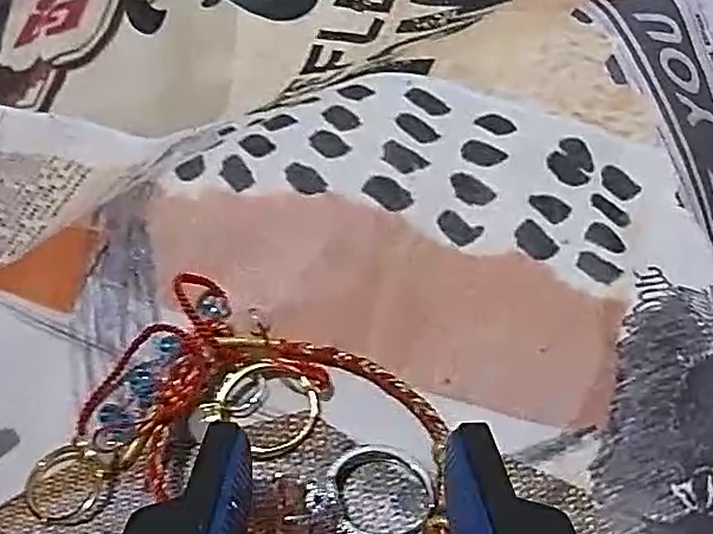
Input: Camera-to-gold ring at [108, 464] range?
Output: 14 centimeters
